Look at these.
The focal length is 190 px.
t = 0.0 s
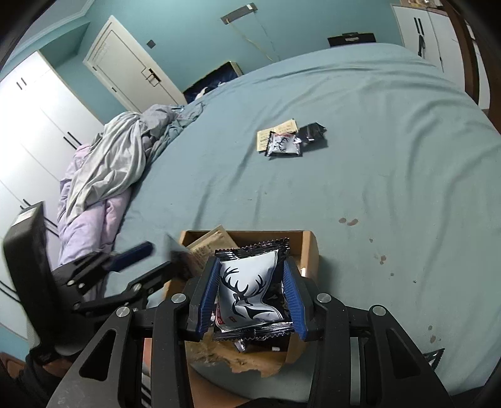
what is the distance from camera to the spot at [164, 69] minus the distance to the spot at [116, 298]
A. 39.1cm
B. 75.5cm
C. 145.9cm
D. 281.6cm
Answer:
C
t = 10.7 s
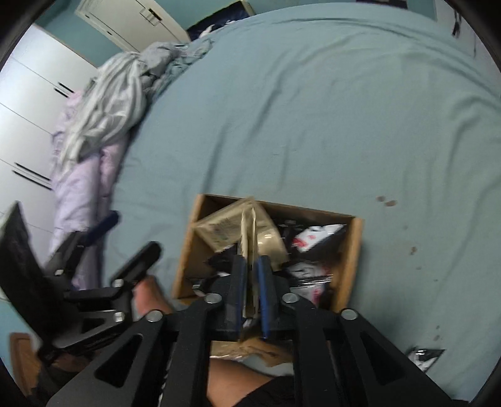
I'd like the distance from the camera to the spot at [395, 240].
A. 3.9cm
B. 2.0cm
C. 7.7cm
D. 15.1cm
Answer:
D
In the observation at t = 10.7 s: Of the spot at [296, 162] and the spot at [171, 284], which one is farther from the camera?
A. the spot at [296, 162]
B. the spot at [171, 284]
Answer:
B
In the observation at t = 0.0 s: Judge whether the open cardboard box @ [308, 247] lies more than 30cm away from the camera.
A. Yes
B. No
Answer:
B
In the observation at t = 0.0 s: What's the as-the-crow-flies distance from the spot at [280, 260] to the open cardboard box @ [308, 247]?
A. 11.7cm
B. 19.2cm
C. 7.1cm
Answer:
C
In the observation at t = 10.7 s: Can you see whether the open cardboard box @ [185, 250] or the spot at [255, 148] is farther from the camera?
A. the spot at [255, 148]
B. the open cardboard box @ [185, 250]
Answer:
A
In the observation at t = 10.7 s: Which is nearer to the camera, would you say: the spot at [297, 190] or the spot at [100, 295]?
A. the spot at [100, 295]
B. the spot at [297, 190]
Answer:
A
